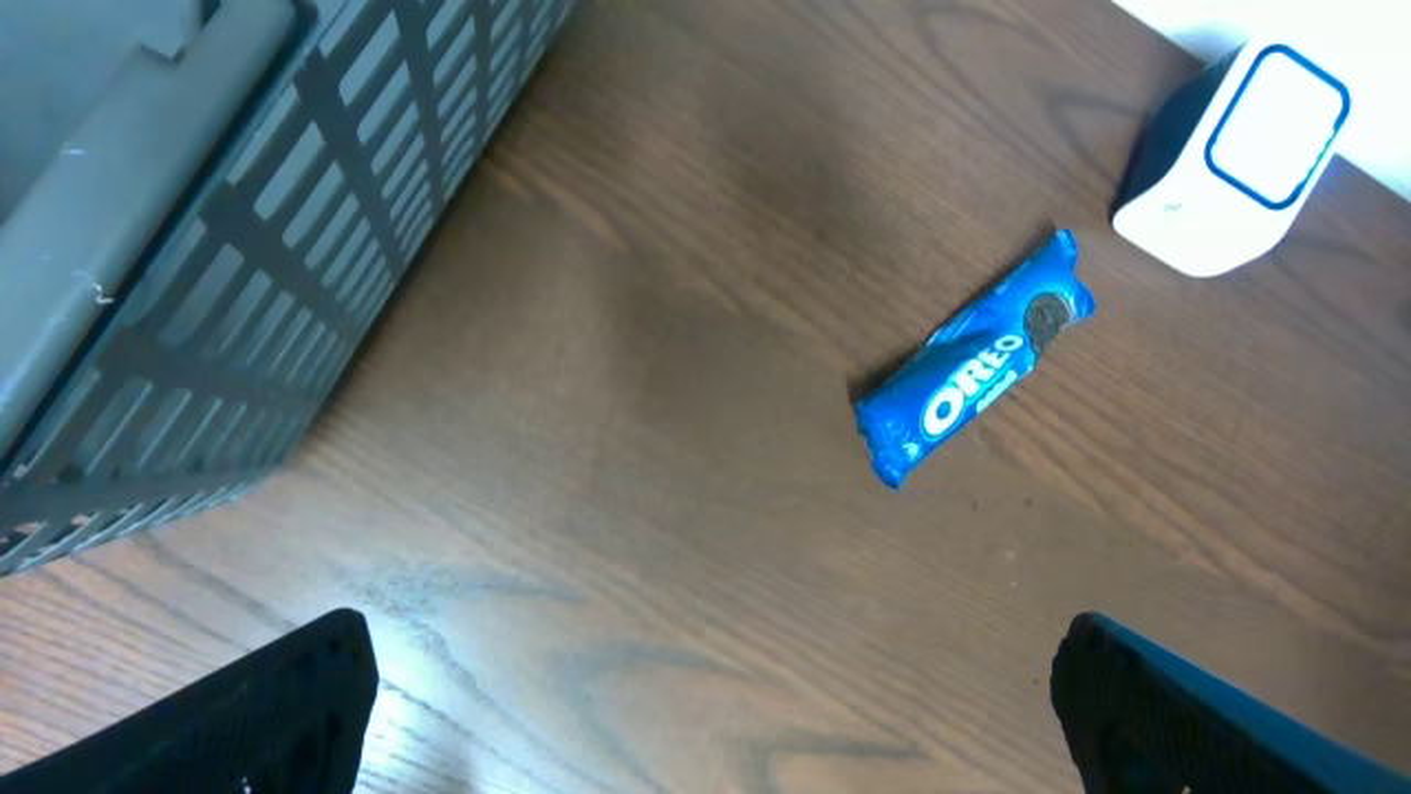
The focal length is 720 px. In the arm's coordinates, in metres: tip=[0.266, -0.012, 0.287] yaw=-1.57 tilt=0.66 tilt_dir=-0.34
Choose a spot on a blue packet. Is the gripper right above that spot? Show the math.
Blue packet: at (982, 351)
Spot straight below the gripper: (565, 545)
Error right in the image: about 0.229 m
Error up in the image: about 0.112 m
Image right, in the arm's axes = (cos(yaw), sin(yaw)) = (cos(-1.57), sin(-1.57)) = (0.001, -1.000)
Image up, in the arm's axes = (-sin(yaw), cos(yaw)) = (1.000, 0.001)
Move = error right * image right + error up * image up = 0.229 * (0.001, -1.000) + 0.112 * (1.000, 0.001) = (0.112, -0.229) m
New position = tip + move = (0.266, -0.012) + (0.112, -0.229) = (0.378, -0.241) m
Distance to move = sqrt(0.112^2 + (-0.229)^2) = 0.255 m
Lined up (within 0.02 m)? 0.255 >= 0.02, so no
